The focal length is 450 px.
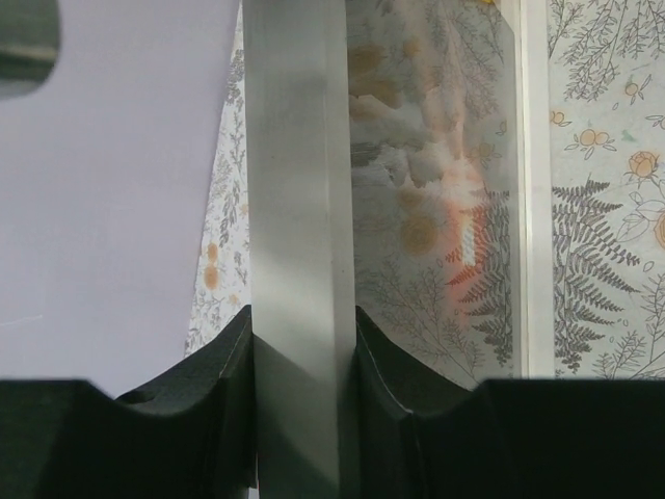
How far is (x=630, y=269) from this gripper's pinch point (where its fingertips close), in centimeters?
31.1

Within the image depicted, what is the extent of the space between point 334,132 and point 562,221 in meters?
0.337

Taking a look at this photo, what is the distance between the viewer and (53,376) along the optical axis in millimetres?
600

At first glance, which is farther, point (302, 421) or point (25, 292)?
point (25, 292)

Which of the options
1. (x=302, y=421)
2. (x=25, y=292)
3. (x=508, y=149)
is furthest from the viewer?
(x=25, y=292)

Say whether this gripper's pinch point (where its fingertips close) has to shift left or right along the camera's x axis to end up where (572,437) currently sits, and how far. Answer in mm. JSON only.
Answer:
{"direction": "right", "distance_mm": 25}

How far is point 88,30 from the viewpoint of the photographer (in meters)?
0.522

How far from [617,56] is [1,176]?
24.39 inches

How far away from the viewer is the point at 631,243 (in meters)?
0.350

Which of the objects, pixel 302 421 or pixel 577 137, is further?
pixel 577 137

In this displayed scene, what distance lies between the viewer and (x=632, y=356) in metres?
0.350

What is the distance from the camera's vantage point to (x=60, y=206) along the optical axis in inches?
21.66

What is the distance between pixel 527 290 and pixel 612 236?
0.078 m

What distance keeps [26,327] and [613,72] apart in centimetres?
69.0

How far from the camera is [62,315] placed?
0.588m

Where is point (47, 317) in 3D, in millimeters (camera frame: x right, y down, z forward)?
(-379, 90, 572)

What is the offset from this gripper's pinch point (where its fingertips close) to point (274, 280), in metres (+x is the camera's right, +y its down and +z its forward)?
(-0.006, -0.013, -0.040)

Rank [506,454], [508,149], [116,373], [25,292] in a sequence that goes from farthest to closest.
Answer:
[116,373] > [25,292] > [508,149] > [506,454]

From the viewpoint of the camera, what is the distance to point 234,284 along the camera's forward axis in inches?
26.38

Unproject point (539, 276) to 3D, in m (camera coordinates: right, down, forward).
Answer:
(0.178, 0.023, 0.391)

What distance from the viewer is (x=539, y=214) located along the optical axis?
1.284ft

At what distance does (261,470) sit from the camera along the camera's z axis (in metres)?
0.111

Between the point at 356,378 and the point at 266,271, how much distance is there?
0.113 feet

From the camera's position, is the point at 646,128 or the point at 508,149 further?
the point at 508,149

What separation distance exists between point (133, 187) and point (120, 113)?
101mm

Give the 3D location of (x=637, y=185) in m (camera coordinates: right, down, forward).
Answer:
(0.232, -0.049, 0.347)

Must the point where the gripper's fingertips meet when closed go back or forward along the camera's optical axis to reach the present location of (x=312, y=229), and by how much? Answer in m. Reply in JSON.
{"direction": "back", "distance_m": 0.045}
